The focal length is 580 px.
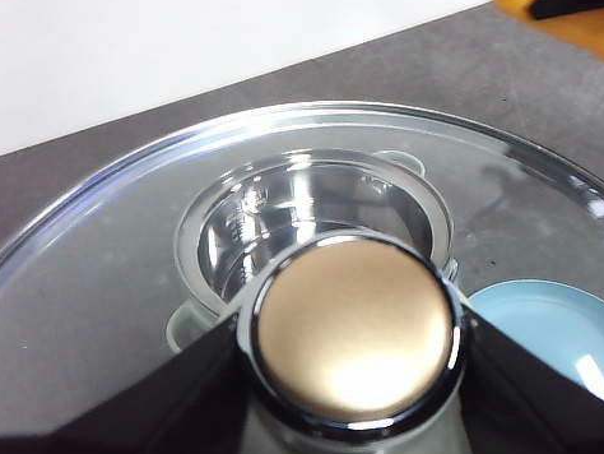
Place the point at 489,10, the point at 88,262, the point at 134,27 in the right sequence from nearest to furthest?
1. the point at 88,262
2. the point at 134,27
3. the point at 489,10

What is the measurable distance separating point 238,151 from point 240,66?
0.773 metres

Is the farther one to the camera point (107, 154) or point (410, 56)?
point (410, 56)

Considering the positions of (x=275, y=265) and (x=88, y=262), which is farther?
(x=88, y=262)

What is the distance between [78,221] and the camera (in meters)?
0.200

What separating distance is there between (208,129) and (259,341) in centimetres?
12.4

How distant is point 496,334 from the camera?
4.36 inches

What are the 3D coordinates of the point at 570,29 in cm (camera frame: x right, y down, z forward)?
(17.1, -12.6, 35.5)

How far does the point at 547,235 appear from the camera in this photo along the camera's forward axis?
648 millimetres

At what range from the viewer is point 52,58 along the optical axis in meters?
0.796

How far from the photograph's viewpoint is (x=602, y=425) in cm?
7.8

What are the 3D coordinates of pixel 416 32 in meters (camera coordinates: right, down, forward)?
(0.210, -0.359, 1.044)

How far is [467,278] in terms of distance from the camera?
61.3 cm

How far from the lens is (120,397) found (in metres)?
0.093

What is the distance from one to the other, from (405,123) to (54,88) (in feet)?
2.397

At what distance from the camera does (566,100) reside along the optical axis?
2.777 ft

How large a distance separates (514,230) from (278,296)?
0.603m
